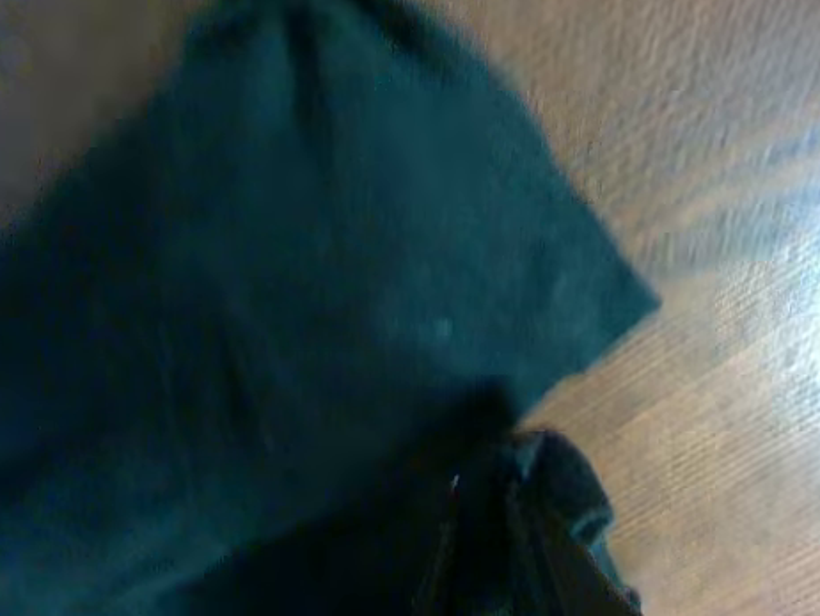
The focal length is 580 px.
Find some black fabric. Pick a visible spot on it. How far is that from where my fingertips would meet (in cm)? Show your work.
Where the fingertips would meet: at (481, 506), depth ≈ 9.5 cm
Black fabric: at (284, 304), depth ≈ 13.9 cm
Forward = object depth - fingertip depth = 13.9 - 9.5 = 4.4 cm
Right of the fingertips ≈ -4.8 cm
Down from the fingertips ≈ -3.2 cm
Total distance = sqrt(forward^2 + right^2 + down^2) = sqrt(4.4^2 + (-4.8)^2 + (-3.2)^2) = 7.3 cm
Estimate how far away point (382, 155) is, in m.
0.13
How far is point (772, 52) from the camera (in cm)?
11.4
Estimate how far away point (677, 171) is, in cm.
12.2
